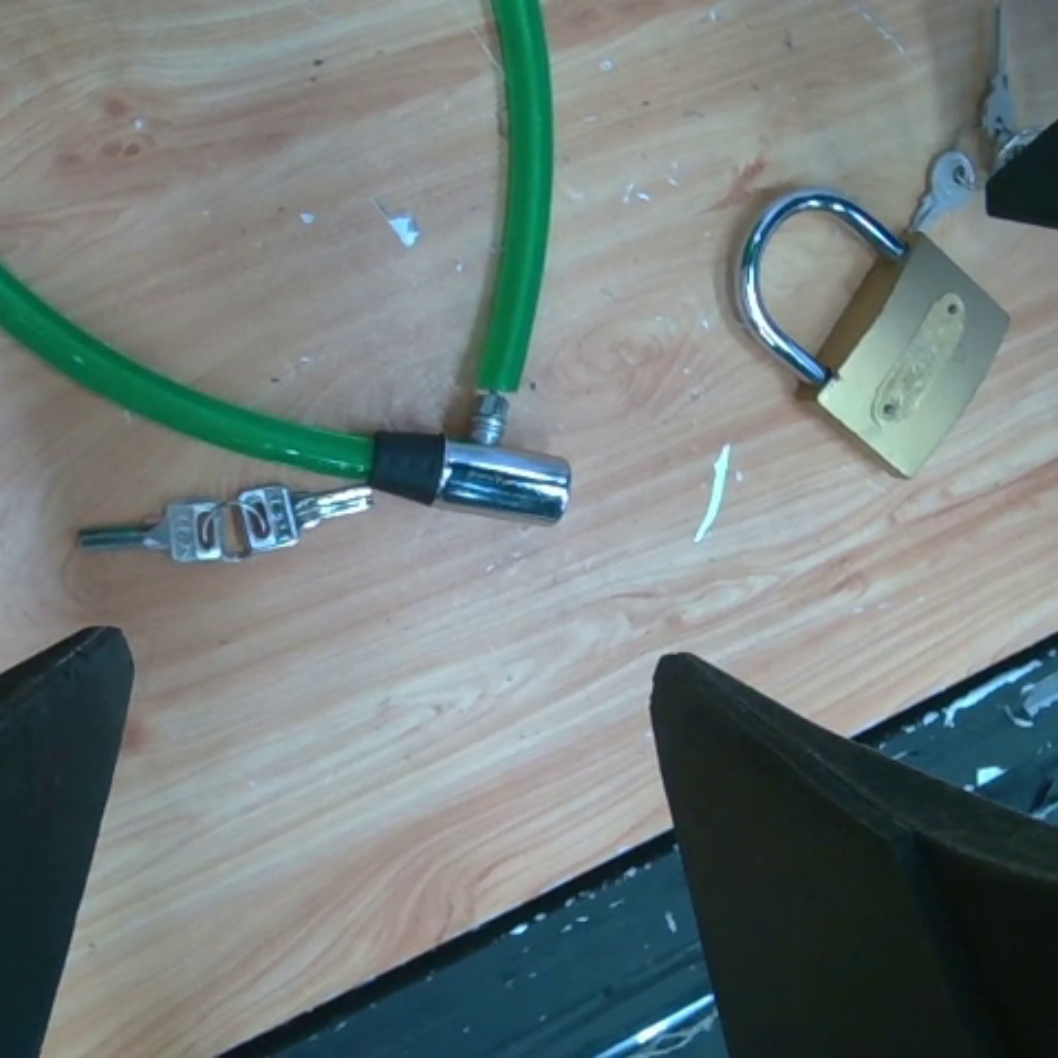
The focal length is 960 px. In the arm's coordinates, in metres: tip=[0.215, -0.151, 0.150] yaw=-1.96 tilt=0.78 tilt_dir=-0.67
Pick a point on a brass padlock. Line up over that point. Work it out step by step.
Brass padlock: at (898, 369)
Spot straight below the gripper: (271, 542)
Offset right in the image ~ 0.205 m
Offset up in the image ~ 0.056 m
Image right, in the arm's axes = (cos(yaw), sin(yaw)) = (cos(-1.96), sin(-1.96)) = (-0.379, -0.925)
Image up, in the arm's axes = (-sin(yaw), cos(yaw)) = (0.925, -0.379)
Move = offset right * image right + offset up * image up = 0.205 * (-0.379, -0.925) + 0.056 * (0.925, -0.379) = (-0.026, -0.211) m
Goal = tip + move = (0.215, -0.151) + (-0.026, -0.211) = (0.189, -0.362) m
Length of the move = sqrt((-0.026)**2 + (-0.211)**2) = 0.213 m
Lined up to begin with (within 0.02 m)? 0.213 >= 0.02, so no
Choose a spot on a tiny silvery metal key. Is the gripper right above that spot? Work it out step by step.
Tiny silvery metal key: at (208, 530)
Spot straight below the gripper: (271, 542)
Offset right in the image ~ -0.018 m
Offset up in the image ~ 0.004 m
Image right, in the arm's axes = (cos(yaw), sin(yaw)) = (cos(-1.96), sin(-1.96)) = (-0.379, -0.925)
Image up, in the arm's axes = (-sin(yaw), cos(yaw)) = (0.925, -0.379)
Move = offset right * image right + offset up * image up = -0.018 * (-0.379, -0.925) + 0.004 * (0.925, -0.379) = (0.011, 0.015) m
Goal = tip + move = (0.215, -0.151) + (0.011, 0.015) = (0.226, -0.136) m
Length of the move = sqrt(0.011**2 + 0.015**2) = 0.019 m
Lined up (within 0.02 m)? 0.019 < 0.02, so yes
